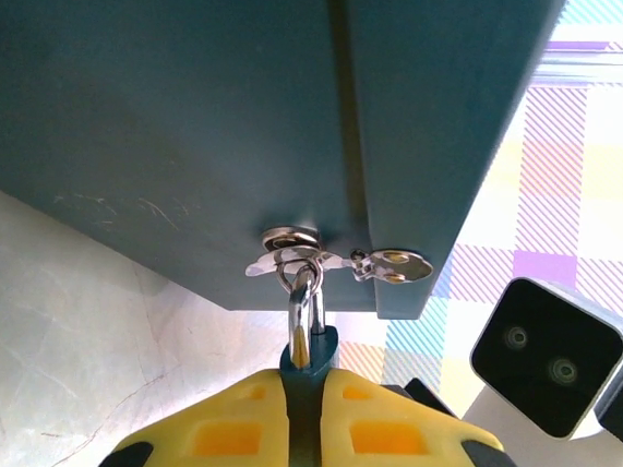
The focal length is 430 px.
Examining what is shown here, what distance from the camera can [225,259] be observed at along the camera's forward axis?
115 mm

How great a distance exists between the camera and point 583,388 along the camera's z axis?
13.5 cm

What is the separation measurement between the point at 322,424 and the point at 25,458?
8.0cm

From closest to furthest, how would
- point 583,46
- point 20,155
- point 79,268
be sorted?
1. point 20,155
2. point 79,268
3. point 583,46

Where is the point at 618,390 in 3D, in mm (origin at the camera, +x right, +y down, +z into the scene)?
(94, 48, 133)

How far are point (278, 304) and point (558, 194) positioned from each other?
2.111 ft

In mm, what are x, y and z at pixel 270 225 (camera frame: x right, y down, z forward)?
(-9, -2, 89)

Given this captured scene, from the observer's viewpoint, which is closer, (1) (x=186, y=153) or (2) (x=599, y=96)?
(1) (x=186, y=153)

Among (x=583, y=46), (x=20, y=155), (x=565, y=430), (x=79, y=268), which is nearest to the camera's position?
(x=20, y=155)

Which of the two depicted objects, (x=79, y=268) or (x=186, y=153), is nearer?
(x=186, y=153)

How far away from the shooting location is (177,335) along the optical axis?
0.541ft

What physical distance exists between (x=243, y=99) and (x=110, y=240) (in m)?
0.07

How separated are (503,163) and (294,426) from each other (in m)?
0.69

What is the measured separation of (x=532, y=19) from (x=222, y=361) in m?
0.20

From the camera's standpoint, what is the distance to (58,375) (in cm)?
10.6

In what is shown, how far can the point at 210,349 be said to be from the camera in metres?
0.20

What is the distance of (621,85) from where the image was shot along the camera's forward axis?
66.9 cm

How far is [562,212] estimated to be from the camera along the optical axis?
657 millimetres

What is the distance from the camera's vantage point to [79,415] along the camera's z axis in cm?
11.5

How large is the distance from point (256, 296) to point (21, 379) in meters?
0.07

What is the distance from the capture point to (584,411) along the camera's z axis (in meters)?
0.13

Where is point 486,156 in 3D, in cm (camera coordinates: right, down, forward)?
(2.4, -1.0, 5.8)

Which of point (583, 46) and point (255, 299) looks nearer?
point (255, 299)
